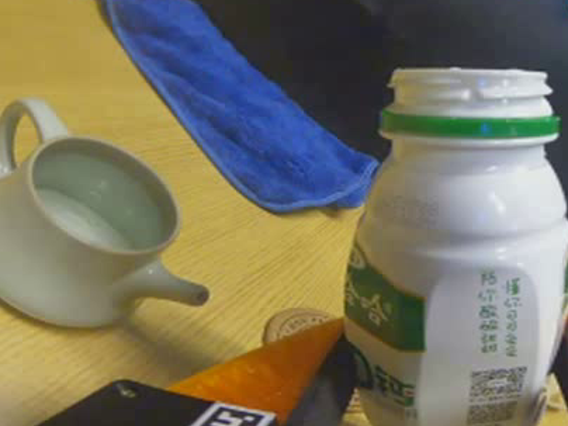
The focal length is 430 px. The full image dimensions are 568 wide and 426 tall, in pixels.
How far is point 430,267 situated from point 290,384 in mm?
52

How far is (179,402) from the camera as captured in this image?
87mm

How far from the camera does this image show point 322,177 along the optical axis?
15.86 inches

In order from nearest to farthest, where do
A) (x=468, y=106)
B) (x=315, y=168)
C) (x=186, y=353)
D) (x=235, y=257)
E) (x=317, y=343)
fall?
(x=468, y=106)
(x=317, y=343)
(x=186, y=353)
(x=235, y=257)
(x=315, y=168)

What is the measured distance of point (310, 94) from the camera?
0.52 m

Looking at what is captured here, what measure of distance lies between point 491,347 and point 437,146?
57mm

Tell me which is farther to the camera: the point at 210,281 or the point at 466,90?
the point at 210,281

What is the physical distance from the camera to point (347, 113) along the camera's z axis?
0.51m

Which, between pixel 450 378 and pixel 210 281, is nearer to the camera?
pixel 450 378

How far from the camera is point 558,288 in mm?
88

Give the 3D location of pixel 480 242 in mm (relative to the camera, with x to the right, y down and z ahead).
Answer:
(42, 8, 85)

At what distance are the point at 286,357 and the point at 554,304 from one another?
7.7 cm

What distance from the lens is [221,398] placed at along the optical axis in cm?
9.7

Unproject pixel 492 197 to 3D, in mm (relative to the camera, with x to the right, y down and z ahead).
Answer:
(45, -4, 84)

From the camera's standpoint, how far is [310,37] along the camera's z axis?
0.49m

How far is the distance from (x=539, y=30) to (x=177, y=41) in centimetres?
40.6

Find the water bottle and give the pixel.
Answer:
[459, 276]

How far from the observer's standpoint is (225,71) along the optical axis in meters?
0.39
